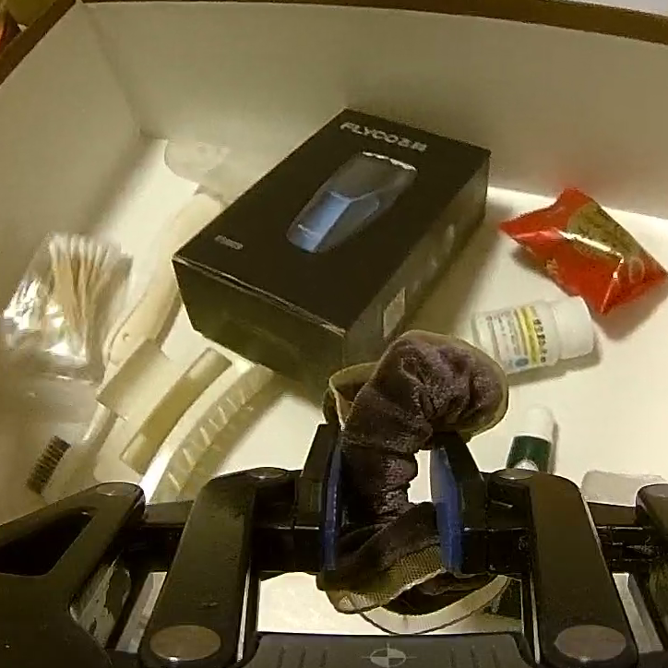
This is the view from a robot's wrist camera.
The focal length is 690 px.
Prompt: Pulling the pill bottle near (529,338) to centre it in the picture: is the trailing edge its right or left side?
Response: right

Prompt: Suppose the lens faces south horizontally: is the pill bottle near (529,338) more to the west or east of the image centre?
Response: west

